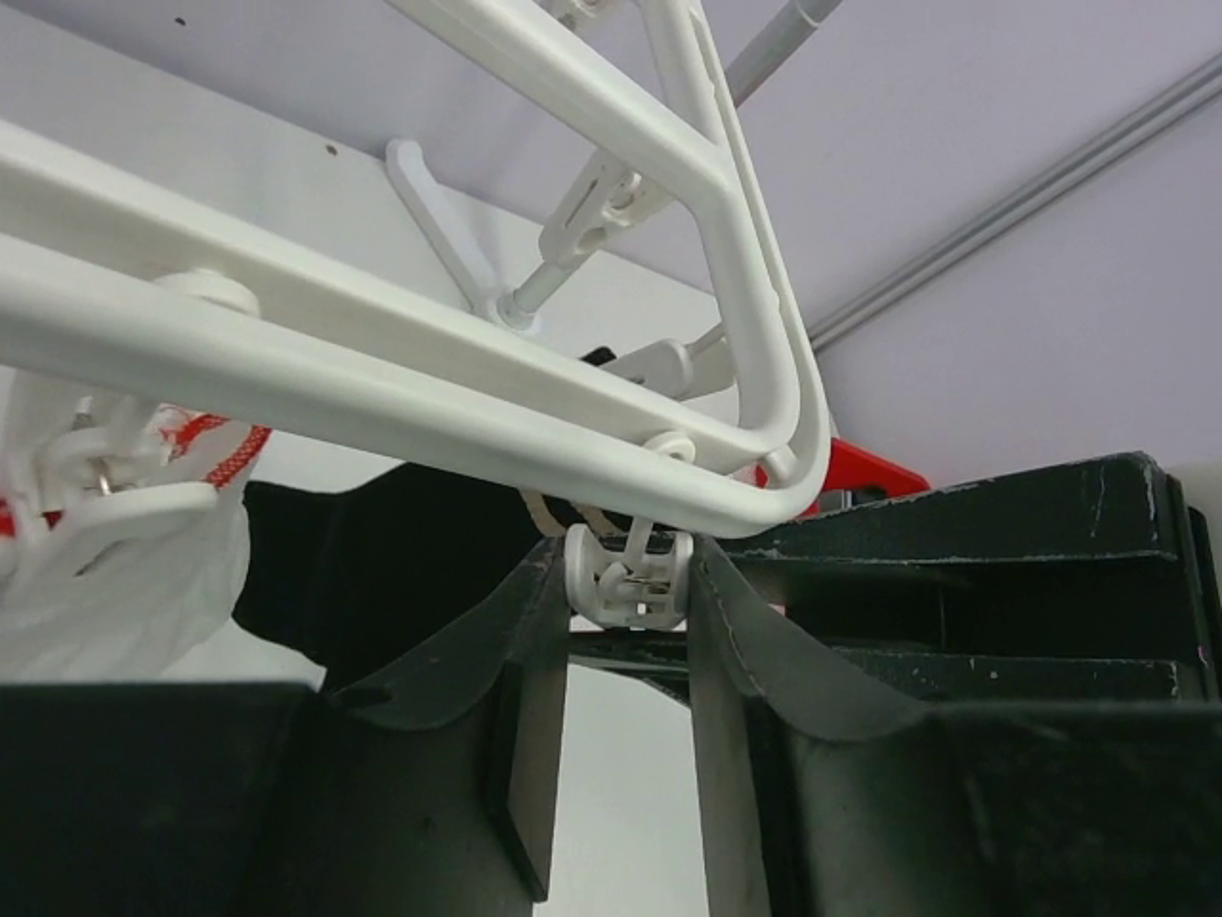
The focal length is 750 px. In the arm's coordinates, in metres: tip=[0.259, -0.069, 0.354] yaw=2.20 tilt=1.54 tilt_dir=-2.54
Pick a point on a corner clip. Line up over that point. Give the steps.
Corner clip: at (627, 570)
Where the gripper would land: (625, 555)
Offset right in the picture ≈ 0.000 m
Offset up in the picture ≈ -0.003 m
Picture right, in the arm's axes = (cos(yaw), sin(yaw)) = (cos(2.20), sin(2.20)) = (-0.589, 0.808)
Picture up, in the arm's axes = (-sin(yaw), cos(yaw)) = (-0.808, -0.589)
Move = offset right * picture right + offset up * picture up = 0.000 * (-0.589, 0.808) + (-0.003) * (-0.808, -0.589) = (0.002, 0.002) m
Target = tip + move = (0.259, -0.069) + (0.002, 0.002) = (0.261, -0.067) m
Length of the move = sqrt(0.002^2 + 0.002^2) = 0.003 m
Lined up before the move (within 0.02 m)? 0.003 < 0.02, so yes
